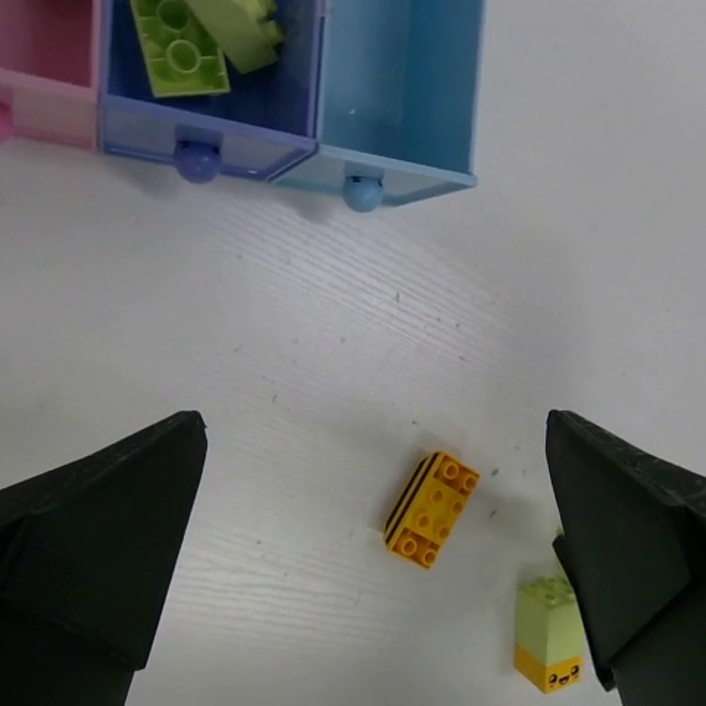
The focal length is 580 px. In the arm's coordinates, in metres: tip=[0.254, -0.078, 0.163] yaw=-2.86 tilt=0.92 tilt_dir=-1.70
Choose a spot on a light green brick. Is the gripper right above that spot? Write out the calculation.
Light green brick: pixel (547, 631)
Going straight down, the gripper lands at: (236, 376)
Gap right in the image: about 0.184 m
Gap up in the image: about -0.169 m
Image right, in the arm's axes = (cos(yaw), sin(yaw)) = (cos(-2.86), sin(-2.86)) = (-0.961, -0.278)
Image up, in the arm's axes = (-sin(yaw), cos(yaw)) = (0.278, -0.961)
Move = gap right * image right + gap up * image up = 0.184 * (-0.961, -0.278) + (-0.169) * (0.278, -0.961) = (-0.224, 0.111) m
Target = tip + move = (0.254, -0.078) + (-0.224, 0.111) = (0.030, 0.033) m
Length of the move = sqrt((-0.224)^2 + 0.111^2) = 0.250 m
Lined up (within 0.02 m)? 0.250 >= 0.02, so no
